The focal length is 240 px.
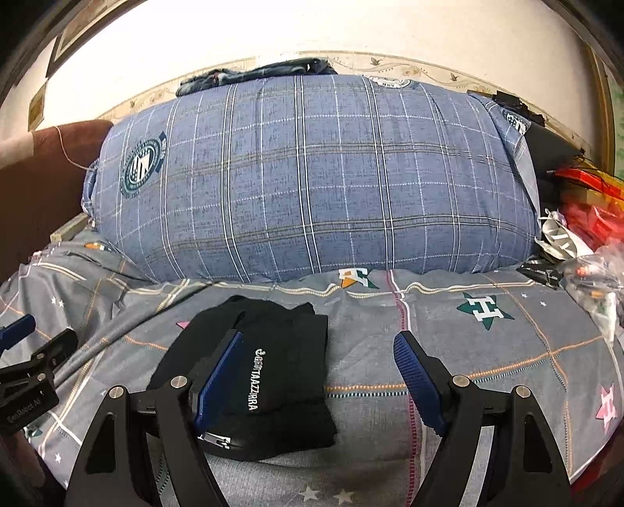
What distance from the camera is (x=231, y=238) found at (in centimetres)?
45.5

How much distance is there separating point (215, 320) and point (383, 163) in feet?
1.342

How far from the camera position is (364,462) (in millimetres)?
158

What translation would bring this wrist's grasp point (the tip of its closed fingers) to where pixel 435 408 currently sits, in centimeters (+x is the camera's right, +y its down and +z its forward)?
(3.9, 1.1, -6.4)

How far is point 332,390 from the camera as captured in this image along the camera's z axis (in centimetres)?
23.2

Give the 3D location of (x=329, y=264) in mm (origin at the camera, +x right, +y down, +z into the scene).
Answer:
(23, -8, 483)

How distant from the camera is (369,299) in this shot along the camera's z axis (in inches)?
14.88

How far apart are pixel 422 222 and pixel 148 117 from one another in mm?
716

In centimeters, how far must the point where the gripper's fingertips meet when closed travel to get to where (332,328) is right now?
19.1

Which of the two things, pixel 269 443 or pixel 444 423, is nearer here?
pixel 444 423

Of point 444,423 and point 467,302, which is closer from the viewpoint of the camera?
point 444,423

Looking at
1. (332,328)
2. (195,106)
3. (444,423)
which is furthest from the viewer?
(195,106)

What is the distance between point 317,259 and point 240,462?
38.3cm

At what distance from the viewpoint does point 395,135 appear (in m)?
0.426

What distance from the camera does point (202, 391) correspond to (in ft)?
0.214

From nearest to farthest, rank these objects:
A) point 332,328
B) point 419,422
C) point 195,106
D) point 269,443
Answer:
point 269,443
point 419,422
point 332,328
point 195,106

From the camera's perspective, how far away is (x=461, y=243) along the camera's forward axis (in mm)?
462

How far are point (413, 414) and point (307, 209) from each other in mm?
381

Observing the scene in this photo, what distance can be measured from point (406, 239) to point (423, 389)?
0.424m

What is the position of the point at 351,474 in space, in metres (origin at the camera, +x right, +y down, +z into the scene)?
(0.029, 0.176, 0.149)

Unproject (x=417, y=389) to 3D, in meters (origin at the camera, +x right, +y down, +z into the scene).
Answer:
(0.040, 0.048, 0.081)

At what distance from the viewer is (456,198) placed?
44.1cm

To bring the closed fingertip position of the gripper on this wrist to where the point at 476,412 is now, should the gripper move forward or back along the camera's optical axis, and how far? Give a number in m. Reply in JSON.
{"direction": "back", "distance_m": 0.076}

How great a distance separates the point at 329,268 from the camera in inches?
19.20

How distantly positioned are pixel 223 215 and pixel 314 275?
0.220 metres

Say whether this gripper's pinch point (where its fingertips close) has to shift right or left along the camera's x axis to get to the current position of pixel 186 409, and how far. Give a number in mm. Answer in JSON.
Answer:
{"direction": "left", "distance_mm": 44}

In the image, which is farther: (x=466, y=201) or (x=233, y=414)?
(x=466, y=201)
